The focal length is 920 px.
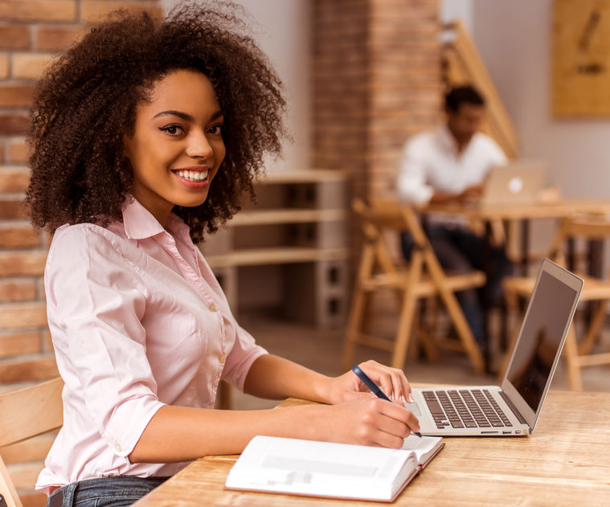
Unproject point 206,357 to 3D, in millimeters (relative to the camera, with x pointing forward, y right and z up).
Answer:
(1514, -161, -172)

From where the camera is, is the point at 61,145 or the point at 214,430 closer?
the point at 214,430

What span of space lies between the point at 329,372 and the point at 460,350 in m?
0.81

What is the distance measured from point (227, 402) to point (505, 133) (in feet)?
14.2

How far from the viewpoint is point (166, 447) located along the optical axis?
4.19 feet

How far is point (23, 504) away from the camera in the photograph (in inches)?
68.1

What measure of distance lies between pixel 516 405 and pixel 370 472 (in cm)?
44

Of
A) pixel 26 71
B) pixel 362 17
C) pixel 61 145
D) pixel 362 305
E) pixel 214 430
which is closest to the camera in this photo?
pixel 214 430

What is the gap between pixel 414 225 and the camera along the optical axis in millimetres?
4512

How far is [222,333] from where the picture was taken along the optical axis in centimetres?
156

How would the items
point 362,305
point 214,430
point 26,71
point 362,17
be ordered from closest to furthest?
point 214,430
point 26,71
point 362,305
point 362,17

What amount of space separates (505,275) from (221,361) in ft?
12.3

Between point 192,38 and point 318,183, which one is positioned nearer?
point 192,38

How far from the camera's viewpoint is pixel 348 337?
488cm

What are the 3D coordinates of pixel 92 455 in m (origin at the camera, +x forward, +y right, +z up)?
(1.39, -0.32, -0.31)

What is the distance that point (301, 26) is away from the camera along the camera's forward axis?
6.43 m

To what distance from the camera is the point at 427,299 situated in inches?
247

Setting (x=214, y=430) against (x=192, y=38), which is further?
(x=192, y=38)

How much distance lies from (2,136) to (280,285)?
4.44 m

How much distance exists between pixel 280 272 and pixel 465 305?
6.66 ft

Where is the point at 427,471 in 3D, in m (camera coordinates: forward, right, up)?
(1.23, 0.16, -0.29)

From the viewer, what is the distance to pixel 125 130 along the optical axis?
152 centimetres

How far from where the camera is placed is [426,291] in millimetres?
4602
